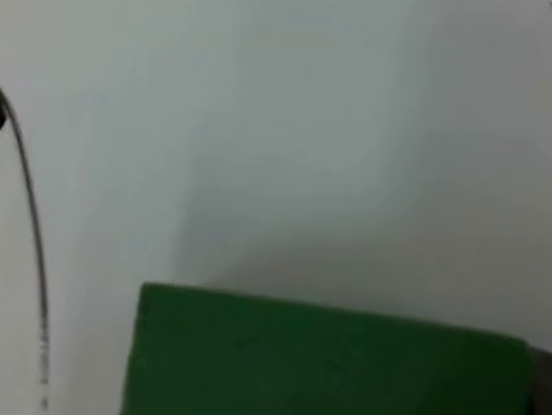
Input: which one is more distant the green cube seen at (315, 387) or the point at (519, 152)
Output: the point at (519, 152)
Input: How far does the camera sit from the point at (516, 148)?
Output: about 159 mm
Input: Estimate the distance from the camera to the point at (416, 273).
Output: about 155 mm
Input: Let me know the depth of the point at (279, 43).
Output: about 163 mm
